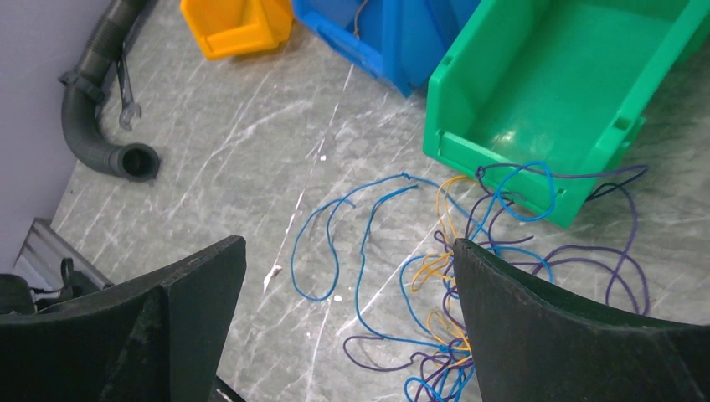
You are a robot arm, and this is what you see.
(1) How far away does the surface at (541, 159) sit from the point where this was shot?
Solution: 27.8 centimetres
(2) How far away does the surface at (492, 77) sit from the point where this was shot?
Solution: 29.6 centimetres
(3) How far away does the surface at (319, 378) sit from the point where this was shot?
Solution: 32.6 centimetres
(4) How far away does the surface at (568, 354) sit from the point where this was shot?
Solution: 6.5 centimetres
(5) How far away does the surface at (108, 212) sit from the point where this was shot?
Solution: 55.2 centimetres
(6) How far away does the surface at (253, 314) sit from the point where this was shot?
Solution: 37.7 centimetres
